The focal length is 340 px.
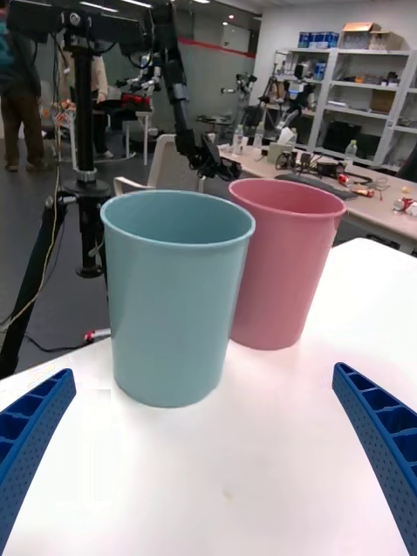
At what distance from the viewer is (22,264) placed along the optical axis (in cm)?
234.1

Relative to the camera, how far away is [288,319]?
19.77 inches

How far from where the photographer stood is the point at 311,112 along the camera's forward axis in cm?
694.6

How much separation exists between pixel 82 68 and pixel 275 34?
27.052ft

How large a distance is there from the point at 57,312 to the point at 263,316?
1.712 m

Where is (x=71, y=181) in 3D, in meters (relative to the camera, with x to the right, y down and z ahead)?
(-0.300, -0.213, 0.748)

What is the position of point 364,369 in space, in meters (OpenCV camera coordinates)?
(0.233, 0.137, 0.510)

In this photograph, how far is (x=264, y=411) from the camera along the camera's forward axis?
1.401ft

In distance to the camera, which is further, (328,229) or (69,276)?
(69,276)

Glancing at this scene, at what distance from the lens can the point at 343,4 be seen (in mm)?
6271

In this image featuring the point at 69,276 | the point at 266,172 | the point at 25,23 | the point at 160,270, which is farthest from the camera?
the point at 69,276

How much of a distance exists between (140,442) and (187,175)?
5.748ft

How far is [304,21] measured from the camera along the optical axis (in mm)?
6742

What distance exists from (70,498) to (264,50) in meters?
8.872

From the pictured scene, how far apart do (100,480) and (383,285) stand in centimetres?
67.2

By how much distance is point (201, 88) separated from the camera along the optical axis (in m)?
7.182

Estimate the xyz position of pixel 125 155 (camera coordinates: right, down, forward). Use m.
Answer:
(-1.352, -1.982, 5.535)

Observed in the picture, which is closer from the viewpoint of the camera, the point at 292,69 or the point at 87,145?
the point at 87,145

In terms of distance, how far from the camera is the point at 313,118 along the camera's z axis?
703.8cm

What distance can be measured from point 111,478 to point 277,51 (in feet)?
27.792

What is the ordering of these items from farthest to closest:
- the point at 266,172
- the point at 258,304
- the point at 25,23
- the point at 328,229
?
1. the point at 266,172
2. the point at 25,23
3. the point at 258,304
4. the point at 328,229

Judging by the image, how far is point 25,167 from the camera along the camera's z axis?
4412 millimetres

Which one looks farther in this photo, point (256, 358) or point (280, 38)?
point (280, 38)
